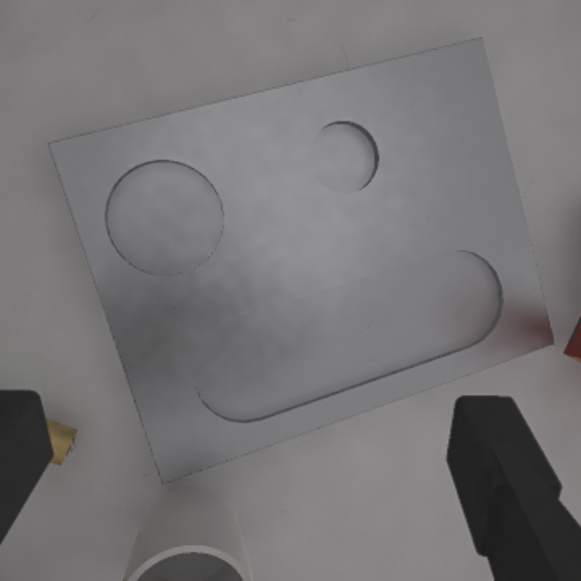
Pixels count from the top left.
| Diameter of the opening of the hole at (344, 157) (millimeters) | 29 mm |
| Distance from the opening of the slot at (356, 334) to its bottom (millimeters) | 4 mm |
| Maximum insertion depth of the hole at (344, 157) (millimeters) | 5 mm |
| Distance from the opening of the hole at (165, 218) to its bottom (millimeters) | 5 mm |
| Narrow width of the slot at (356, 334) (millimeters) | 43 mm |
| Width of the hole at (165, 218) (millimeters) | 45 mm |
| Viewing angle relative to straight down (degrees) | 10° |
